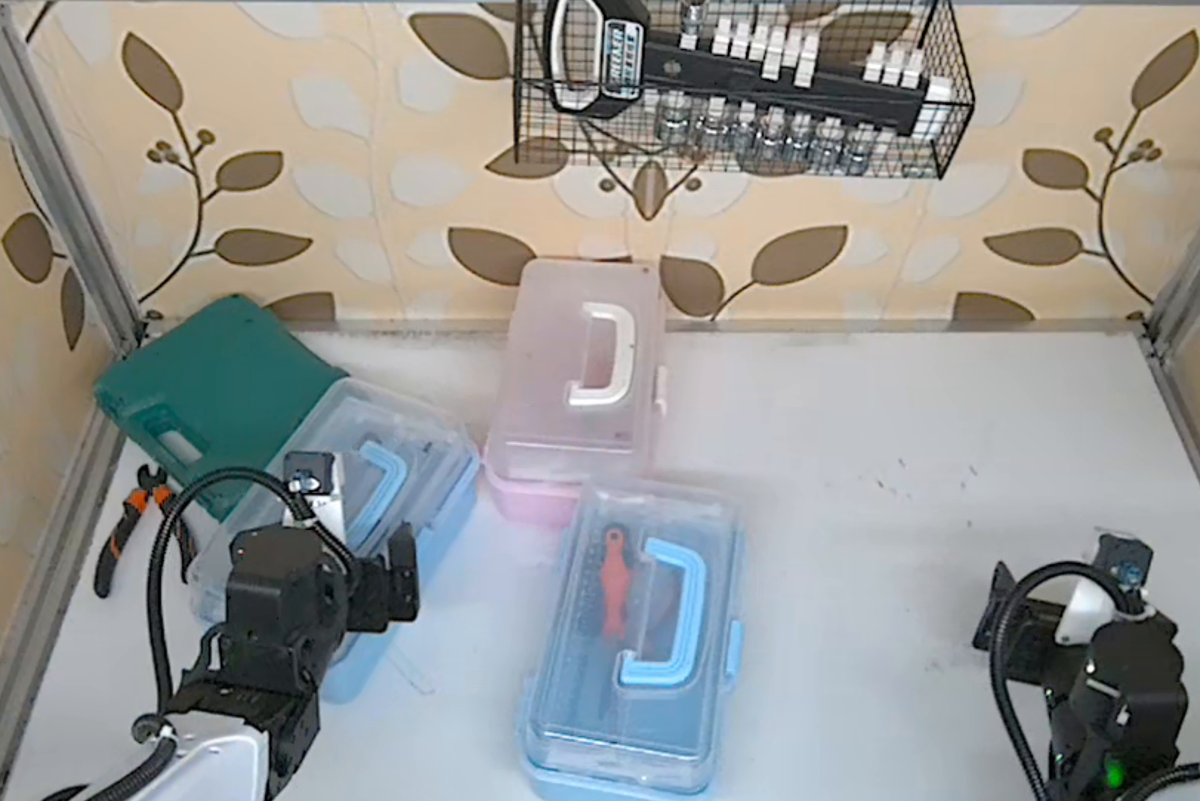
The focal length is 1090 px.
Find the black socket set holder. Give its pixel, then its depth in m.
(712, 85), 0.872 m
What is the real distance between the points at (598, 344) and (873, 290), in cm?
36.3
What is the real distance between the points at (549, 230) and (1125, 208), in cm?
59.9
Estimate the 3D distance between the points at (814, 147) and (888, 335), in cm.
39.2
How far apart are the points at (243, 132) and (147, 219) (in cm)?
16.3
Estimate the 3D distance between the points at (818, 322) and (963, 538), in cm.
31.9
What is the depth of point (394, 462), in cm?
95.8
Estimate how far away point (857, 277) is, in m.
1.210
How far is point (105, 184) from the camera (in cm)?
112.1
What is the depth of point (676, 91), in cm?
88.2
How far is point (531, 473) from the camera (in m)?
1.003
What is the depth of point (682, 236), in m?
1.169
